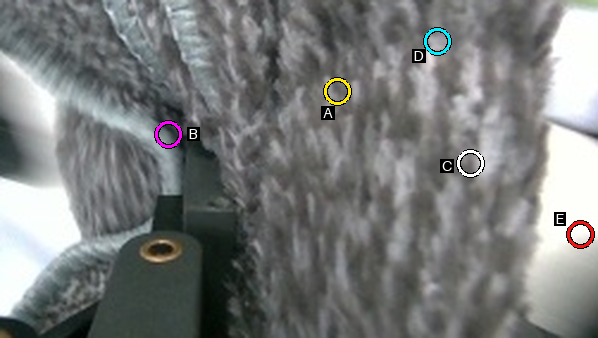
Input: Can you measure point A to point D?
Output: ~0.5 in
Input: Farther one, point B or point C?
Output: Point B
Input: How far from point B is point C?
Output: ~2.4 in
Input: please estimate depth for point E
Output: ~8.8 in
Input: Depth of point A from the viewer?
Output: ~2.7 in
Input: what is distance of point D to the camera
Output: ~2.5 in
